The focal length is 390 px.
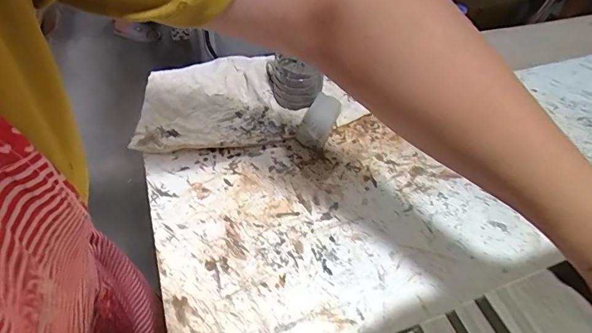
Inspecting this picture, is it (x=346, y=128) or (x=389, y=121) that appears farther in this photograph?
(x=346, y=128)

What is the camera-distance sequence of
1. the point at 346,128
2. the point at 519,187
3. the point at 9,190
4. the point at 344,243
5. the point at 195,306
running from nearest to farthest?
the point at 9,190 → the point at 519,187 → the point at 195,306 → the point at 344,243 → the point at 346,128

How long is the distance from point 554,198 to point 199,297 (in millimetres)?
280

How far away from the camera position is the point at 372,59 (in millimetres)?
210

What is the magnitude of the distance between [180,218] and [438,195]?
281mm

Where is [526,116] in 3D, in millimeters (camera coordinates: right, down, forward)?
(123, -27, 208)

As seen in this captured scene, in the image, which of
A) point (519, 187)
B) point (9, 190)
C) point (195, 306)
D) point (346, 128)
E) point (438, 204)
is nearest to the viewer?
point (9, 190)

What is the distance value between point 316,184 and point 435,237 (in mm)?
137

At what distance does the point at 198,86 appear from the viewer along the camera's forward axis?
21.32 inches

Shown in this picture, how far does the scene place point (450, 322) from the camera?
0.778ft

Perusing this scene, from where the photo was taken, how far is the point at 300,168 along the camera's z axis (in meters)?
0.451

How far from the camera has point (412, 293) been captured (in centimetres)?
35.8

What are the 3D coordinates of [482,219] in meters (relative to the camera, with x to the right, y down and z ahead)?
(0.200, 0.057, 0.418)

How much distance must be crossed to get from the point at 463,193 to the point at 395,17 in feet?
0.978

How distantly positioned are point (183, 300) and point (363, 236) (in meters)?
0.181

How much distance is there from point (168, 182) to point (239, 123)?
11.9 cm

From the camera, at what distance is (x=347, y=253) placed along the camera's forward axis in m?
0.381

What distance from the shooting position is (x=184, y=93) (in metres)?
0.529

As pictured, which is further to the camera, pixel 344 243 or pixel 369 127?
pixel 369 127

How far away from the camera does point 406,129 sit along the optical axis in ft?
0.775

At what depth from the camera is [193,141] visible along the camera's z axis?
0.456 m

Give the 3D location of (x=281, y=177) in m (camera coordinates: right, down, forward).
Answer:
(-0.016, 0.013, 0.440)

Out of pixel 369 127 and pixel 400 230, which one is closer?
pixel 400 230
